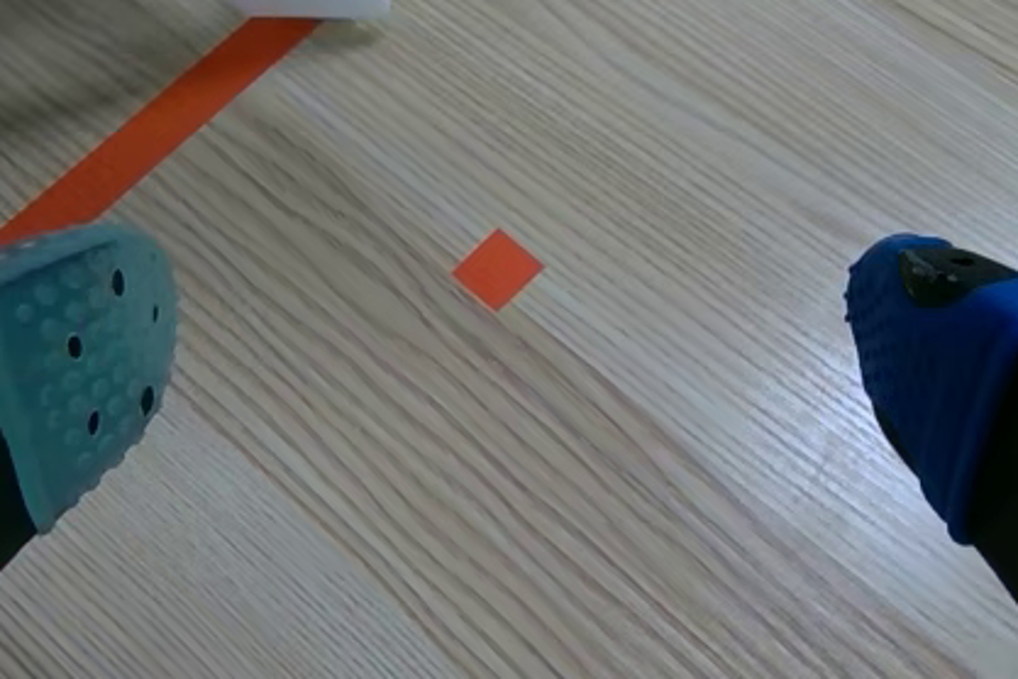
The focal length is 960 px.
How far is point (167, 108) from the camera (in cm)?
31.0
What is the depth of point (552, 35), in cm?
32.3
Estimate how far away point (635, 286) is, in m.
0.285
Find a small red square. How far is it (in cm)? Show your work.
Pixel: (499, 269)
Endpoints: (471, 295), (521, 244)
Span in the image = √((521 - 471)² + (295 - 244)²) = 71 px
Physical span ≈ 2.1 cm
Distance from the camera = focal length · physical span / span in the image = 960 · 2.1 / 71 = 28.4 cm
